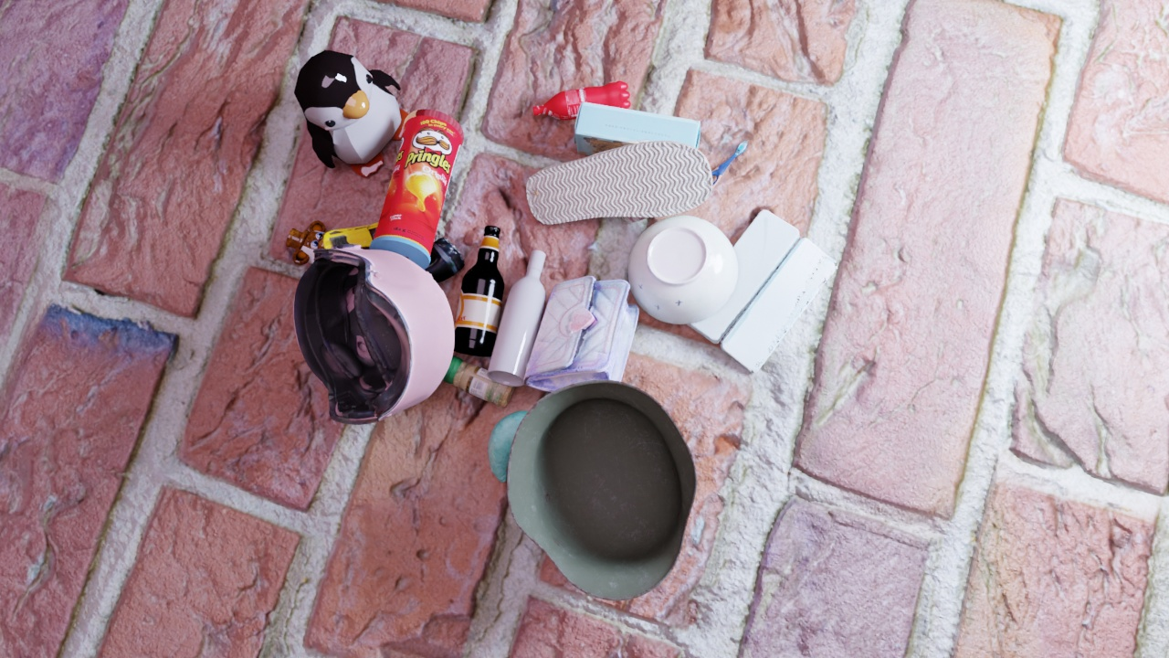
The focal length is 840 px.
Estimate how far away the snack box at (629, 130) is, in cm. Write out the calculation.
Edges: (575, 126), (698, 146)
True size: about 17.7 cm
Size in pixels = sqrt((698 - 575)^2 + (146 - 126)^2) = 125 px
Depth = focal length * true size / size in pixels = 840 * 17.7 / 125 = 118.9 cm
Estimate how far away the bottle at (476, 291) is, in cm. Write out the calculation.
Edges: (493, 225), (471, 356)
True size: about 18.5 cm
Size in pixels = sqrt((493 - 471)^2 + (356 - 225)^2) = 133 px
Depth = focal length * true size / size in pixels = 840 * 18.5 / 133 = 116.8 cm
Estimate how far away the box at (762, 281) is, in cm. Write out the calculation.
Edges: (797, 229), (711, 341)
True size: about 19.6 cm
Size in pixels = sqrt((797 - 711)^2 + (341 - 229)^2) = 141 px
Depth = focal length * true size / size in pixels = 840 * 19.6 / 141 = 116.8 cm
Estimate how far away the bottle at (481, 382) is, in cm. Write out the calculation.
Edges: (448, 367), (510, 398)
True size: about 9.5 cm
Size in pixels = sqrt((510 - 448)^2 + (398 - 367)^2) = 69 px
Depth = focal length * true size / size in pixels = 840 * 9.5 / 69 = 115.7 cm
